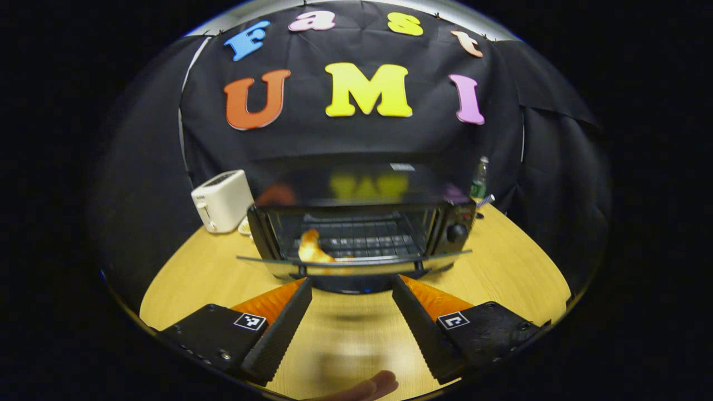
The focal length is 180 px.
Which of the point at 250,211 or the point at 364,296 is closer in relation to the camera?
the point at 250,211

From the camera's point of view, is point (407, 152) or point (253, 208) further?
point (407, 152)

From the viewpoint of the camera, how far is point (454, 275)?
0.29 meters

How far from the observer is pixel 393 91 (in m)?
0.53

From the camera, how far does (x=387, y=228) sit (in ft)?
1.26

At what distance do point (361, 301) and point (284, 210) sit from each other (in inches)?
8.11

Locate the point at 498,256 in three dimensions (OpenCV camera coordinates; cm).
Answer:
(35.0, 14.4, 30.8)

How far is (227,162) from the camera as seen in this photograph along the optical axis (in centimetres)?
59.5

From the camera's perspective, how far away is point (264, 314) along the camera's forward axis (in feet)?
0.25

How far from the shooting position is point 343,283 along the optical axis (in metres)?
0.28

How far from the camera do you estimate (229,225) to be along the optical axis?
0.42 meters

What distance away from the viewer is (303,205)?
0.21 metres

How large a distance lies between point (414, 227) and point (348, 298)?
0.19 meters

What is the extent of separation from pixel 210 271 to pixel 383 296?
376 mm

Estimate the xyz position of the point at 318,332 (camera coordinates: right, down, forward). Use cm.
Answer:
(-5.3, 22.0, 19.7)

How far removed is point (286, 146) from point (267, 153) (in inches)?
3.30
